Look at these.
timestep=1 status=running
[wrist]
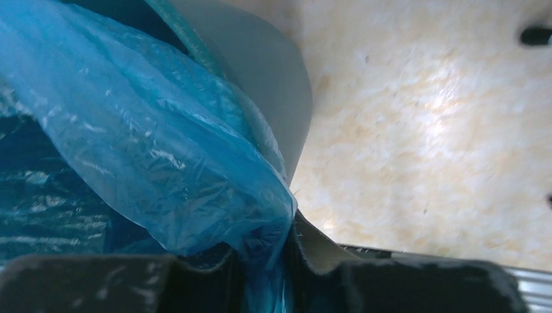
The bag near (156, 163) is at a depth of 0.109 m.
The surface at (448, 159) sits 0.368 m from the camera.
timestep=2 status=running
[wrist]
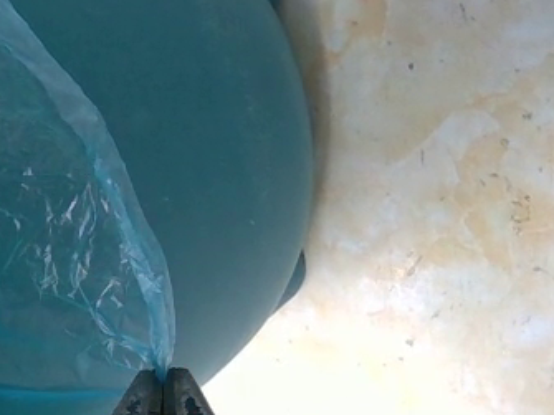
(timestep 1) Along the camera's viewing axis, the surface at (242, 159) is 0.105 m out.
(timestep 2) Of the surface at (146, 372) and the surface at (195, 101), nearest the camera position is the surface at (146, 372).
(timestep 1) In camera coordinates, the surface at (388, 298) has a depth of 0.032 m.
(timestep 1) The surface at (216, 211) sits 0.102 m from the camera.
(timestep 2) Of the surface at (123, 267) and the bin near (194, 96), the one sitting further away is the bin near (194, 96).
